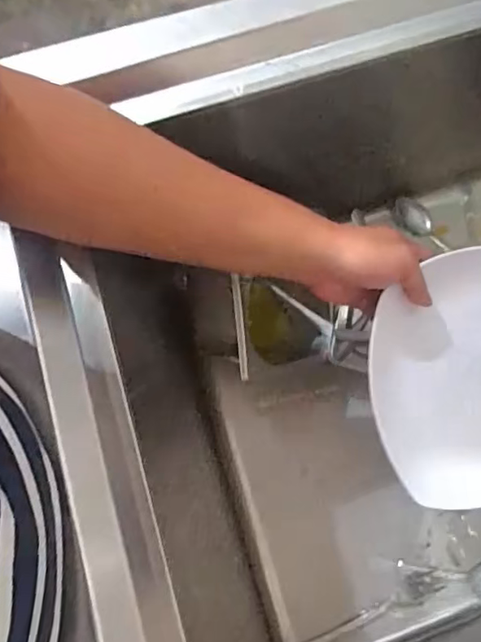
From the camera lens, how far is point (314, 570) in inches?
24.97

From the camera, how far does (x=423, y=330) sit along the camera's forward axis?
497 mm

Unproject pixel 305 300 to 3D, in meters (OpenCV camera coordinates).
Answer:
(0.080, -0.025, 0.654)

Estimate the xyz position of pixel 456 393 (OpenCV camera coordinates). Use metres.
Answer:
(0.209, 0.070, 0.506)

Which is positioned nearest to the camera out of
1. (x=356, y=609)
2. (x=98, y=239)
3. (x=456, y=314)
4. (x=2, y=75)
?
(x=2, y=75)

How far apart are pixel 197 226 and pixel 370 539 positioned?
42.9 centimetres

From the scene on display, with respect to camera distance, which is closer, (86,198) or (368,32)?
(86,198)

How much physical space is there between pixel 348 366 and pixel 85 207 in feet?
1.179

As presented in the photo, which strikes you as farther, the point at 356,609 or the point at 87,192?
the point at 356,609

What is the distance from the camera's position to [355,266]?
43.4cm

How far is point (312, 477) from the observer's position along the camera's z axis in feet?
2.168

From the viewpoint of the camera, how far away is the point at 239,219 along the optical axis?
0.410 m

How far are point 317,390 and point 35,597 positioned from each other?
39.6 cm

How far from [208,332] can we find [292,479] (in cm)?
20.5

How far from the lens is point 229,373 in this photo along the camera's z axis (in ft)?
2.217

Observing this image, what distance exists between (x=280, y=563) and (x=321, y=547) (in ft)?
0.165

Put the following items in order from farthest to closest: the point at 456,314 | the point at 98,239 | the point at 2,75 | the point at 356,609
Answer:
the point at 356,609 → the point at 456,314 → the point at 98,239 → the point at 2,75

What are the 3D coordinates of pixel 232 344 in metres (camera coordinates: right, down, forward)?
(-0.004, 0.025, 0.612)

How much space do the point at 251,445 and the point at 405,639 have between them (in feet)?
0.881

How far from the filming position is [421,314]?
494mm

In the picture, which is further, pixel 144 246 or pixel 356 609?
pixel 356 609

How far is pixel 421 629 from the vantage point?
1.889ft

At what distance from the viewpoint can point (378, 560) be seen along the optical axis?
0.619m
